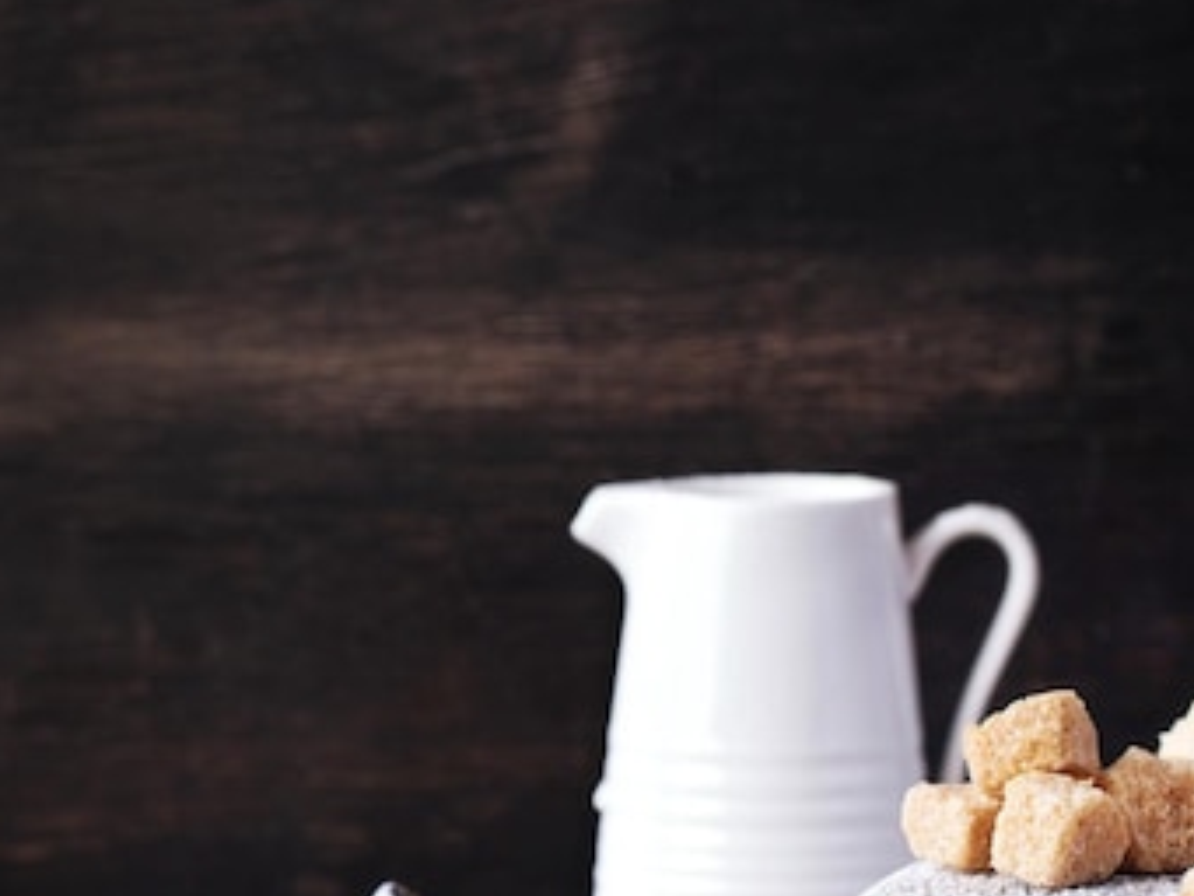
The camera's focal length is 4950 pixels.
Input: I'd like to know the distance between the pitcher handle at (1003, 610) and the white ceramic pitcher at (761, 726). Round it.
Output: 0.1 metres.
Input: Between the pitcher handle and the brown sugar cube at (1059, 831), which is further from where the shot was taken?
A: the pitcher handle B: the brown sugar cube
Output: A
